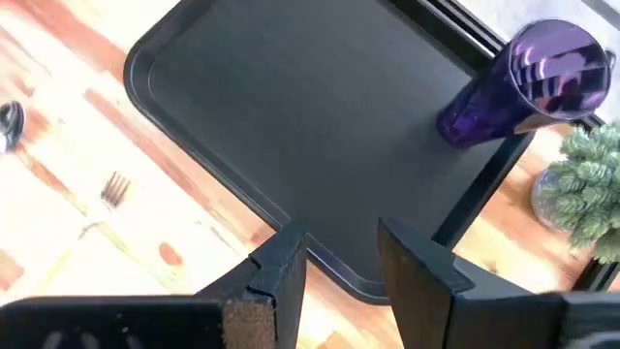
Prompt: How broad is the purple cup?
Response: 7.3 centimetres

